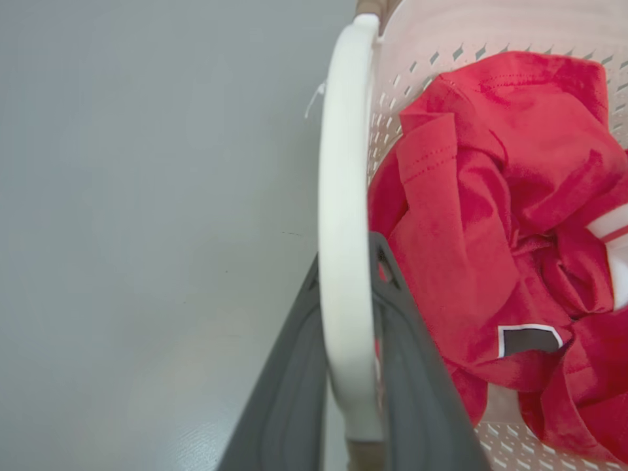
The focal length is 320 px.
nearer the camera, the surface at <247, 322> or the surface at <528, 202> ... the surface at <528, 202>
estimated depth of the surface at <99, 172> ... 28.1 centimetres
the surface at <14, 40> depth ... 28.4 centimetres
